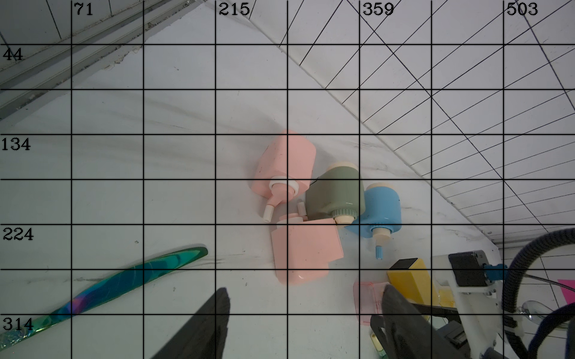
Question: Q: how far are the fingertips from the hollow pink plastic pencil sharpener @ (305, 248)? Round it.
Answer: 5 inches

